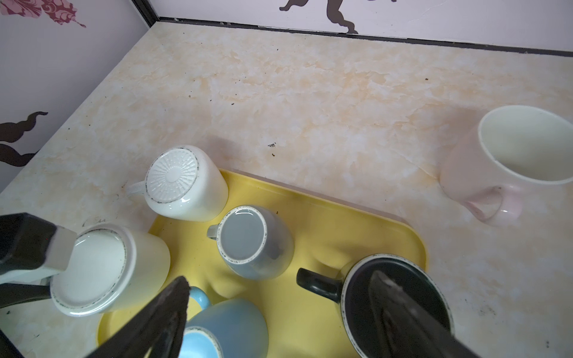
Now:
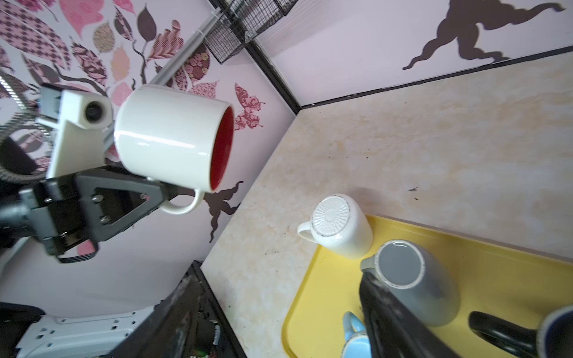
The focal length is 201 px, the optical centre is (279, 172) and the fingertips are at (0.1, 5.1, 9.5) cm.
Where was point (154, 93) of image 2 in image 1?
out of view
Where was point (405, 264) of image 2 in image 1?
[248, 235]
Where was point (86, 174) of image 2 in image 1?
out of view
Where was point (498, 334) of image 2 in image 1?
[315, 288]
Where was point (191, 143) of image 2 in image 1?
out of view
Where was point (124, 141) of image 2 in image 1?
out of view
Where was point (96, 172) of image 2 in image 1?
out of view
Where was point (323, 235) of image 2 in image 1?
[160, 201]
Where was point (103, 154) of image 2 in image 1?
out of view
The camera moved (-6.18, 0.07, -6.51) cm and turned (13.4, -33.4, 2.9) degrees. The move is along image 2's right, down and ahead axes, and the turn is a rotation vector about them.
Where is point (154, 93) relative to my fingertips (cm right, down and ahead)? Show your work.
In image 1: out of view, so can't triangulate
Depth by eye ≈ 17.3 cm
Right of the camera ≈ -10.8 cm
Down from the camera ≈ -6.4 cm
Offset = (right, down, depth) − fingertips = (-10.8, -6.4, 17.3) − (0.1, 5.1, 9.5) = (-10.9, -11.5, 7.8) cm
If I closed now, would that point be between the fingertips? no
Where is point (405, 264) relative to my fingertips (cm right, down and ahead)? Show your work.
In image 1: (248, 235)
Lens distortion: small
Without the rotation = (248, 235) rotated by (-13.4, 33.4, -2.9) degrees = (381, 301)
Disparity in y = 301 − 264 = 37 px
Pixels from centre = 301 − 172 = 129 px
Depth = (focal length × move down − pixels from centre × move ahead) / disparity = (201 × 0.07 − 129 × (-6.51)) / 37 = (14.07 − (-839.79)) / 37 = 853.86 / 37 = 23.1 cm
Right of the camera ≈ 14.6 cm
Down from the camera ≈ 10.0 cm
Offset = (right, down, depth) − fingertips = (14.6, 10.0, 23.1) − (0.1, 5.1, 9.5) = (14.5, 4.9, 13.6) cm
If I closed now, would that point be between the fingertips? no
